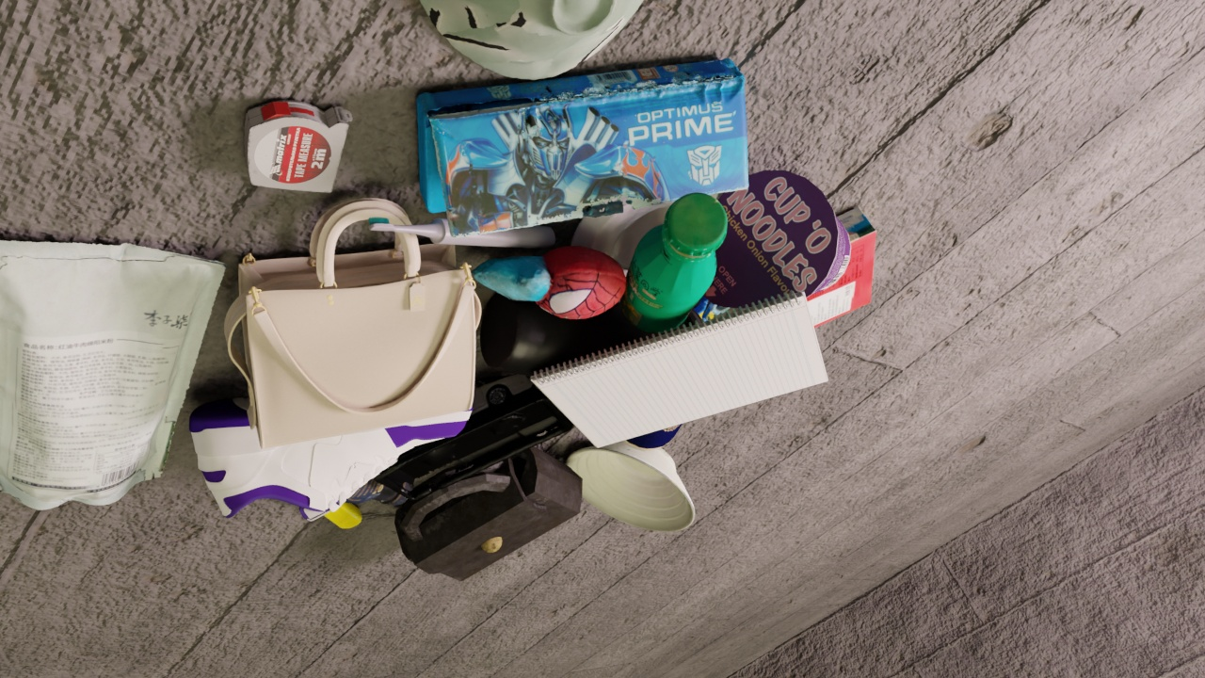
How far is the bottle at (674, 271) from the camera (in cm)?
70.6
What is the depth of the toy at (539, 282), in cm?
72.3
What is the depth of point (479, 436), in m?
0.847
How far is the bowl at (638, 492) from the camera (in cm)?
110.3
